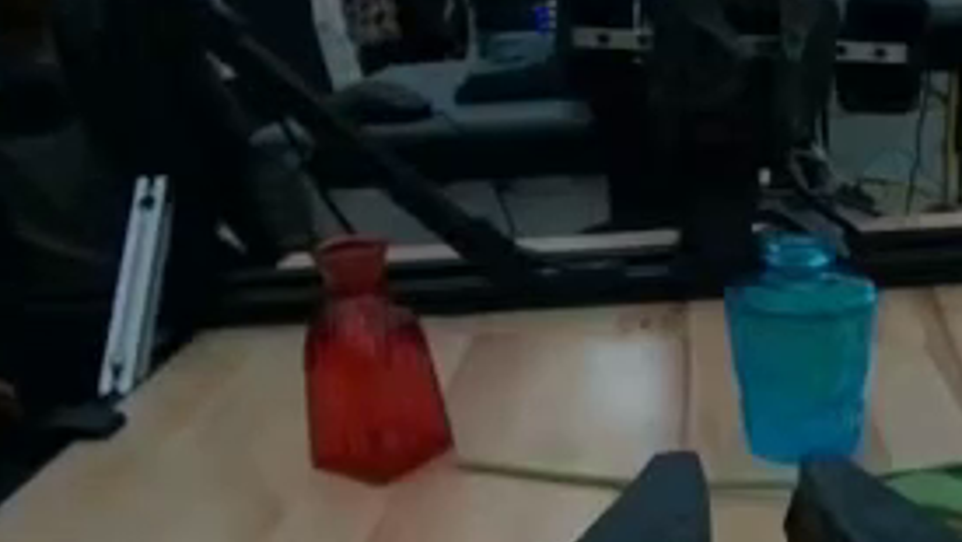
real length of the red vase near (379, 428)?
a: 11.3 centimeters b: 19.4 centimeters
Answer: a
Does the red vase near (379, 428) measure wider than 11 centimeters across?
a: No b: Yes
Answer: a
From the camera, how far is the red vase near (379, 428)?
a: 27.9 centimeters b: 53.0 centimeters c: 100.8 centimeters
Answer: b
